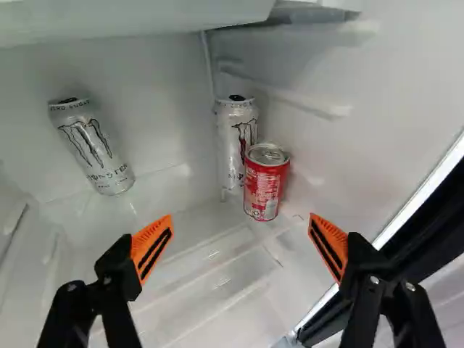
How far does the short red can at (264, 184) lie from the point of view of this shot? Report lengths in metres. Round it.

0.21

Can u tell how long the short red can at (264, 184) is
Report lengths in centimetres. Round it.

11

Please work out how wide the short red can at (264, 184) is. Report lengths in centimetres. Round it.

5

